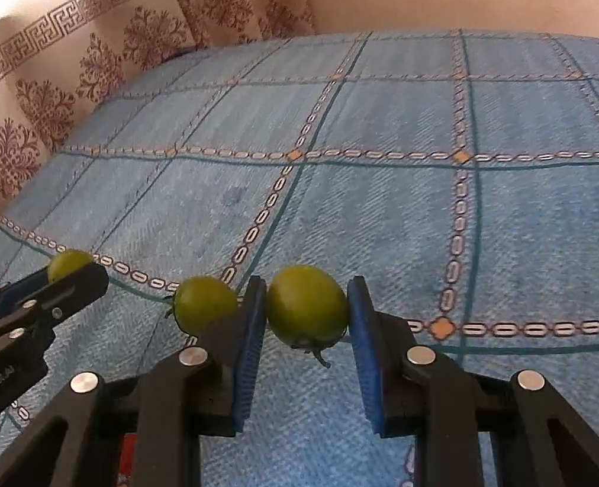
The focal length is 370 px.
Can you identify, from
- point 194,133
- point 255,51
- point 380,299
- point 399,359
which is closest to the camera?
point 399,359

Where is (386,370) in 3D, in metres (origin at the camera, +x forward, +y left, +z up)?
(0.079, -0.020, -0.030)

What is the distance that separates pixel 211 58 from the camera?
492mm

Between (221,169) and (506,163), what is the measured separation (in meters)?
0.217

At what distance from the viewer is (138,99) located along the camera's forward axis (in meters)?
0.438

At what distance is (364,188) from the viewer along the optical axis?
0.237 metres

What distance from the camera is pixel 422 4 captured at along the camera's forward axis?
85.1 centimetres

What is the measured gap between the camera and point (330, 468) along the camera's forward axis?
13.6cm

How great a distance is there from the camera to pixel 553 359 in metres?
0.132

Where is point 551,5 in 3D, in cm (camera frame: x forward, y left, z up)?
(67.3, -72.0, 64.0)

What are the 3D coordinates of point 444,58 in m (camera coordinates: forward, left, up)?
(0.334, -0.158, 0.195)

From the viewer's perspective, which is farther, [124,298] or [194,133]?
[194,133]

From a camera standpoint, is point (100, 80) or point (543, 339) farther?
point (100, 80)

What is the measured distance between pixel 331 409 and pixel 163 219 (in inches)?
7.25

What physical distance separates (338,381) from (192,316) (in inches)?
3.09

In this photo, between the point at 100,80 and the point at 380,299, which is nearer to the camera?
the point at 380,299

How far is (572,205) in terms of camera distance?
17.5cm

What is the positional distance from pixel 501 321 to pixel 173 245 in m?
0.208

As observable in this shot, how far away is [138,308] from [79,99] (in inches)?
17.47

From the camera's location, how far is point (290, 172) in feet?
0.870

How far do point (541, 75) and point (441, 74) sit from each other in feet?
0.347

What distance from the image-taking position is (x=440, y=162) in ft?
0.764

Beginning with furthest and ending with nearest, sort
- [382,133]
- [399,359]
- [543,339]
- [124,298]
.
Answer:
[382,133] → [124,298] → [543,339] → [399,359]
